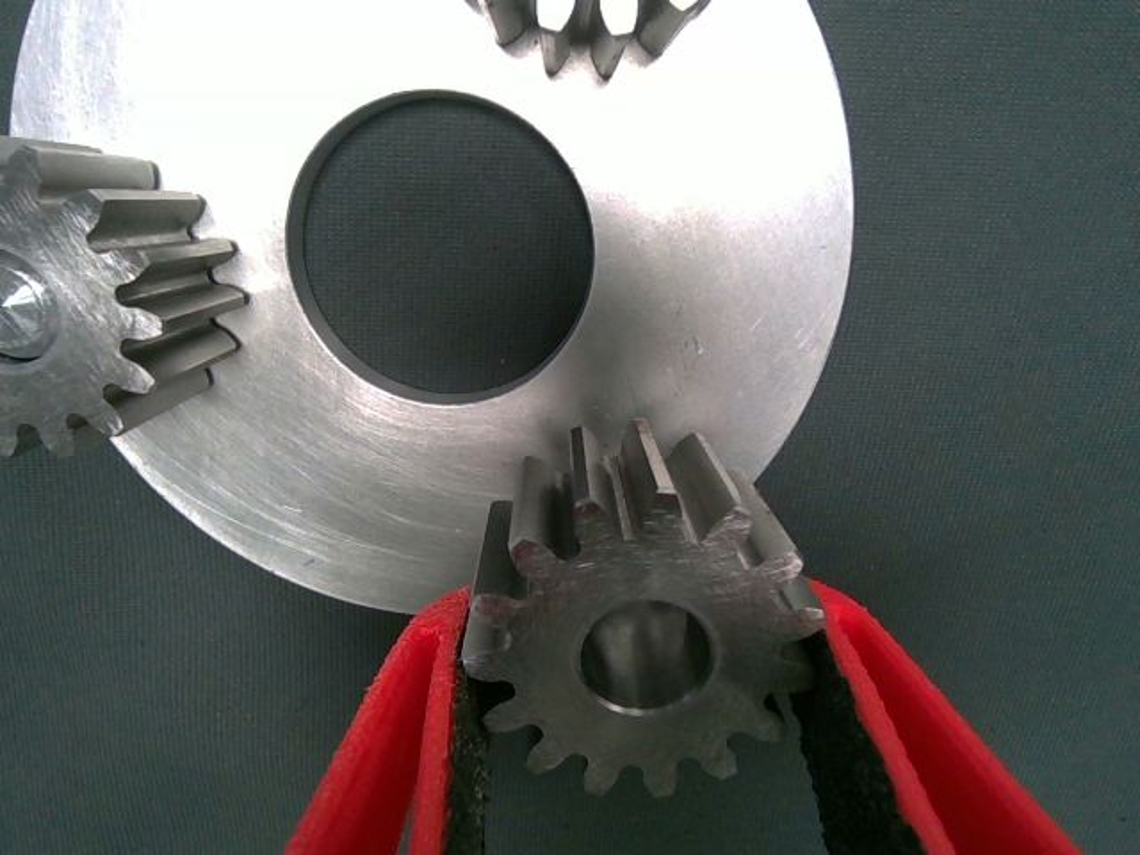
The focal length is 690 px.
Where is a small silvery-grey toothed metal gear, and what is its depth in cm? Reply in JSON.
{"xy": [695, 561], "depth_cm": 7.5}
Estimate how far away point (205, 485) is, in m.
0.12
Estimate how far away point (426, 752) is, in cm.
6.6
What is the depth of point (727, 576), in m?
0.07
